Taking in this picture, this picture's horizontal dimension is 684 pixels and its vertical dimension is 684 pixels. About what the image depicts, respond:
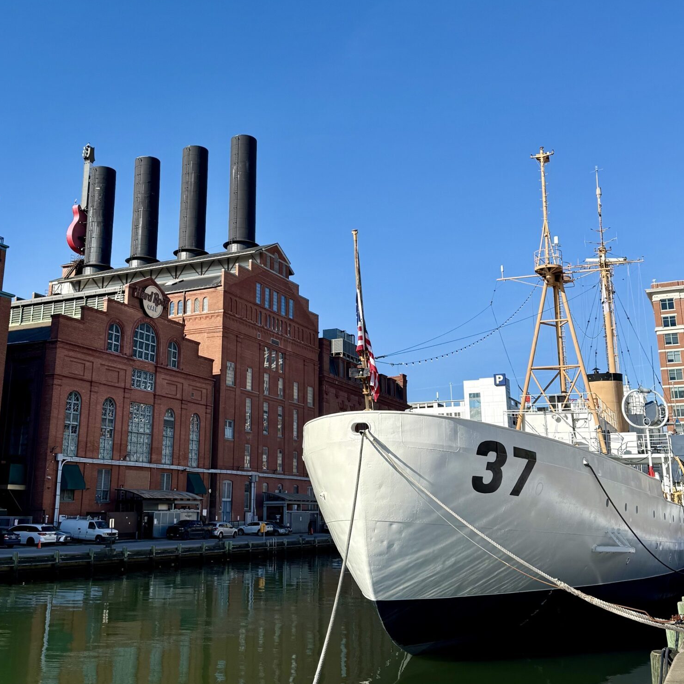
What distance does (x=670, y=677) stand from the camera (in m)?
10.8

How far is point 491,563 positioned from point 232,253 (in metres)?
64.9

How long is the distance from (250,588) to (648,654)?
19.3 meters

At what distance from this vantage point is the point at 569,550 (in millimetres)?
17570

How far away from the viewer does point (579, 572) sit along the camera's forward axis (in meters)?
18.1

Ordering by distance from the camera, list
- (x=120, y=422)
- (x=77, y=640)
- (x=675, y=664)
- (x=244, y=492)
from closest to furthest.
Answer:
(x=675, y=664)
(x=77, y=640)
(x=120, y=422)
(x=244, y=492)

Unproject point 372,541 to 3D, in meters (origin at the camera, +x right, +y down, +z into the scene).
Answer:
(0.62, 4.04, 15.22)

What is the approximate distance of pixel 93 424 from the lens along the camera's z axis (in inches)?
2102

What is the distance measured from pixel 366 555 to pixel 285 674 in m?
3.63

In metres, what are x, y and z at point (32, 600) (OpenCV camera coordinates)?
(-11.58, 9.65, 27.80)

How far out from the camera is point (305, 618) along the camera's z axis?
2490cm

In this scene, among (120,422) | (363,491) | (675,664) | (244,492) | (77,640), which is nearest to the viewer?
(675,664)

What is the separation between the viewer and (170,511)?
2188 inches

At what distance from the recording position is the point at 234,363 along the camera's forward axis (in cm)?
6918

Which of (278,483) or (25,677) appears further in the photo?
(278,483)

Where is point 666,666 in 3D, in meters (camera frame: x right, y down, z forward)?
(4.88, 4.88, 11.54)

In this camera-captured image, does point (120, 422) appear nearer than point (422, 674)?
No

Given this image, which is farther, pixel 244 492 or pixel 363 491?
pixel 244 492

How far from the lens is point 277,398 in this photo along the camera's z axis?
75.8 meters

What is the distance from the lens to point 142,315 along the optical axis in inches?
2322

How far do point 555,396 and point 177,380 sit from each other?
37.9 meters

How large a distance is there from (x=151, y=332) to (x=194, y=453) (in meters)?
11.3

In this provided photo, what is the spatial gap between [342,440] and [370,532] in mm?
1921
